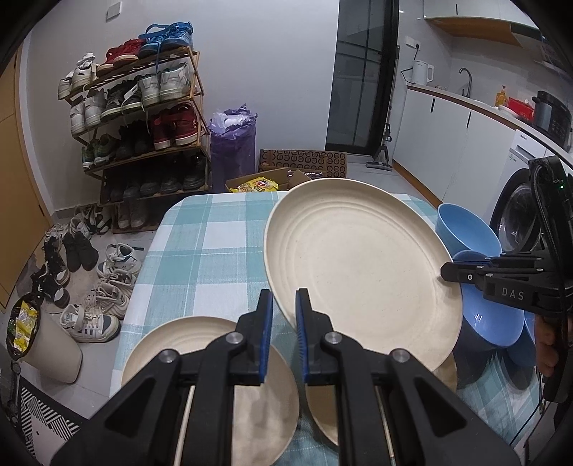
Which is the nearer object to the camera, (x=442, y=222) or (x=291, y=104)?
(x=442, y=222)

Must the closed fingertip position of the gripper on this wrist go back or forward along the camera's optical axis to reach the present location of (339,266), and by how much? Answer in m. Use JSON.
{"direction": "forward", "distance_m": 0.037}

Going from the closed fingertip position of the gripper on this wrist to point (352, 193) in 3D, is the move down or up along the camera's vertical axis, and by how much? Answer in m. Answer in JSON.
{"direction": "up", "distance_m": 0.081}

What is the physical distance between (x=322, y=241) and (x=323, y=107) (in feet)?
3.582

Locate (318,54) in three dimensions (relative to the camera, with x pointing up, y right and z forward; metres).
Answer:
(0.910, 0.167, 0.801)

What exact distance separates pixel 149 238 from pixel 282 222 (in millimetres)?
1096

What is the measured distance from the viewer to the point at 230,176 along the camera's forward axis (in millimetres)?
872

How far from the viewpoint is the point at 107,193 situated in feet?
2.865

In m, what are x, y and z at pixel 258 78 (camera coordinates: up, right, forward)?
(0.774, -0.127, 0.857)

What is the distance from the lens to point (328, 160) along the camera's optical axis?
1.165 meters

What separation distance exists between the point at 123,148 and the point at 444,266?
1.115 m

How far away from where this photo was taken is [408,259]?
183mm

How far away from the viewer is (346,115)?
165.1 cm

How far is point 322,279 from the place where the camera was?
0.520 feet

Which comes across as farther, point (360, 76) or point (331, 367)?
point (360, 76)

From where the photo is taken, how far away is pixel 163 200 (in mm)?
1116

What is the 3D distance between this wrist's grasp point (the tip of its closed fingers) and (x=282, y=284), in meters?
0.014

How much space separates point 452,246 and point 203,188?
3.174 feet

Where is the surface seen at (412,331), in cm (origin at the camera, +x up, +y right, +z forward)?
(-7.3, 10.0, 14.1)

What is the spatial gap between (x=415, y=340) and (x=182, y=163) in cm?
113.9

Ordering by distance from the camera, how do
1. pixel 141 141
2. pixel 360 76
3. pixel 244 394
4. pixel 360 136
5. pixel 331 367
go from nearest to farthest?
pixel 331 367 < pixel 244 394 < pixel 141 141 < pixel 360 76 < pixel 360 136

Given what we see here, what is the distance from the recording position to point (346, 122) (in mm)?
1692

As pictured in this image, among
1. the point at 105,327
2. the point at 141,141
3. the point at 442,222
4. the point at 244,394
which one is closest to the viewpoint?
the point at 244,394

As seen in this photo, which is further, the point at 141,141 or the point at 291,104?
the point at 291,104

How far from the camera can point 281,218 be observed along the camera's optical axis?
6.72 inches

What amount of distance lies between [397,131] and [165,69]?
1.951m

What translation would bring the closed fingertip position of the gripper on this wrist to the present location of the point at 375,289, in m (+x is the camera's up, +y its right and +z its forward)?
(-0.006, 0.072, 0.030)
